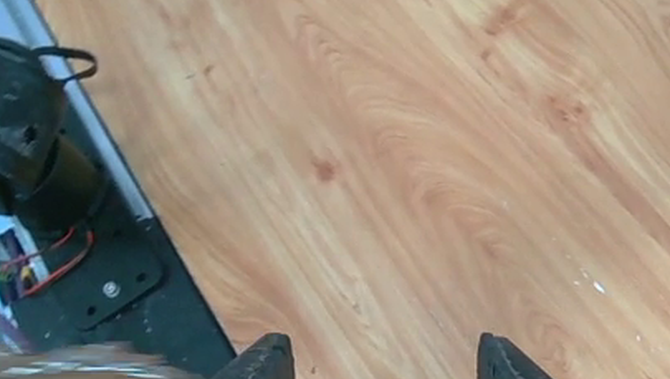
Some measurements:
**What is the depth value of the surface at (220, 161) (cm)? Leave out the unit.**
52.0

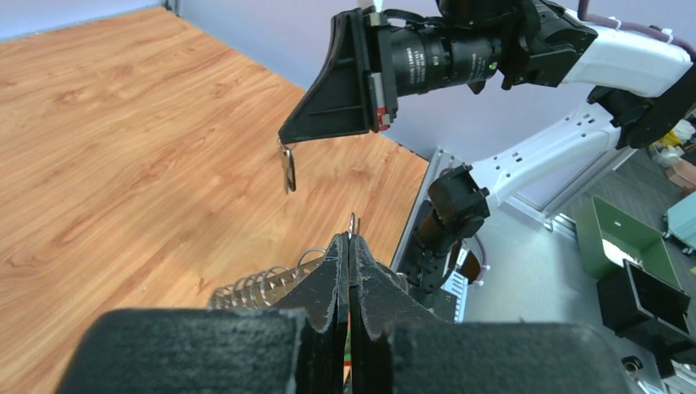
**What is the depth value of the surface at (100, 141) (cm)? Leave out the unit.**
52.0

